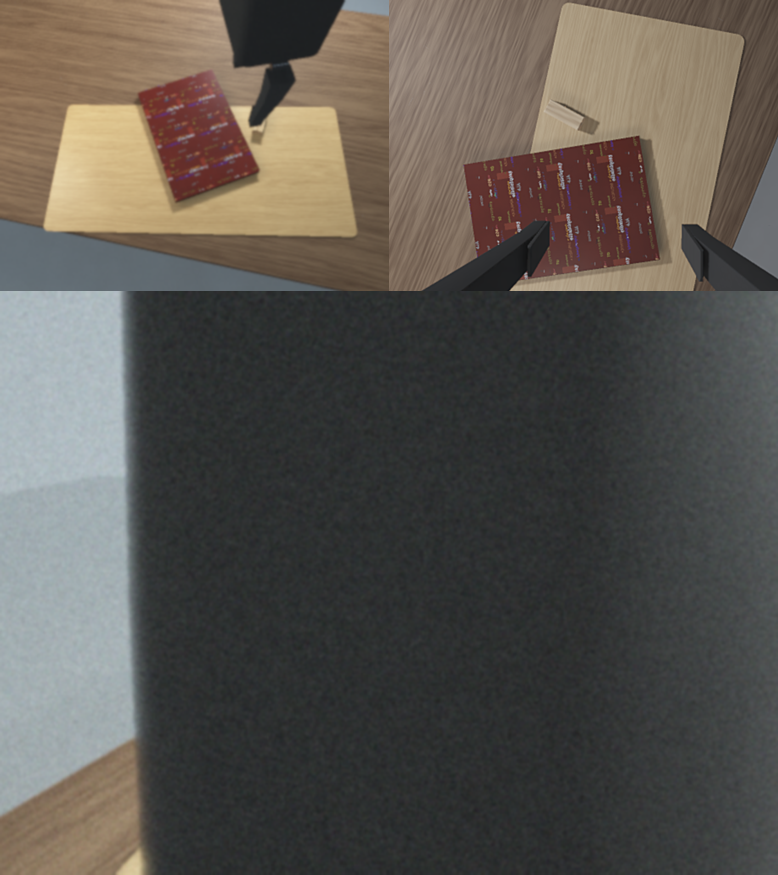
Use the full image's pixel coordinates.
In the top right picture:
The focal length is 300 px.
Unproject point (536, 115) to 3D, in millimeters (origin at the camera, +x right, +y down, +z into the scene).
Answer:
(-58, -39, 382)

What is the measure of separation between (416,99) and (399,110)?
2.7 cm

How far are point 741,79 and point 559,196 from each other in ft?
0.867

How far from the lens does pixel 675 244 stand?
36.1 centimetres

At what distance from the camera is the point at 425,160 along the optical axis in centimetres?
40.3

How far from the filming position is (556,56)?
1.229 feet

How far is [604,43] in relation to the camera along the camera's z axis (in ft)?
1.201

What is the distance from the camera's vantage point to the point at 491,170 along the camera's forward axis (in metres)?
0.379

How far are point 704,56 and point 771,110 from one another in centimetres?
10.3

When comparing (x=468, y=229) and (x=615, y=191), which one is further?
(x=468, y=229)

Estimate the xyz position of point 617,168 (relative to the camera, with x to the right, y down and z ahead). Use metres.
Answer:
(0.041, 0.028, 0.358)

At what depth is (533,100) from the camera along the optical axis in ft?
1.254

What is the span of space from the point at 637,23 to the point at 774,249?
3.622ft

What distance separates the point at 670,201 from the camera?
0.360m

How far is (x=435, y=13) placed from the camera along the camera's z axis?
15.61 inches
